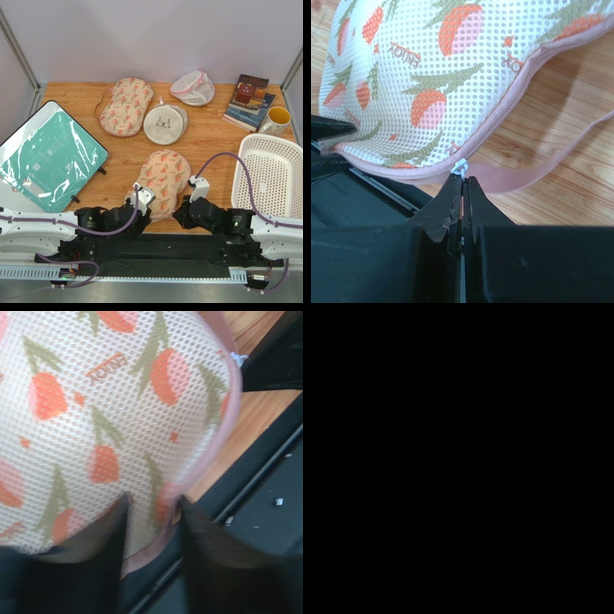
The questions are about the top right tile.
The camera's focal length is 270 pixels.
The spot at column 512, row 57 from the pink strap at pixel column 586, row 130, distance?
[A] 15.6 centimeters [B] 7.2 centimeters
[B] 7.2 centimeters
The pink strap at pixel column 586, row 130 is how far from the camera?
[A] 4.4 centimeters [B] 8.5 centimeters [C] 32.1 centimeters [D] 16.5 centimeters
[D] 16.5 centimeters
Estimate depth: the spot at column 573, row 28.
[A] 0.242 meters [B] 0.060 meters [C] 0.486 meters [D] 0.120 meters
[D] 0.120 meters
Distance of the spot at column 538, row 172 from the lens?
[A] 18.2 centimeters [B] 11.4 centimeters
[A] 18.2 centimeters
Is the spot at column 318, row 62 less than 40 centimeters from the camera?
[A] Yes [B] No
[A] Yes
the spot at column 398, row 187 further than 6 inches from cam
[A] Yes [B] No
[A] Yes
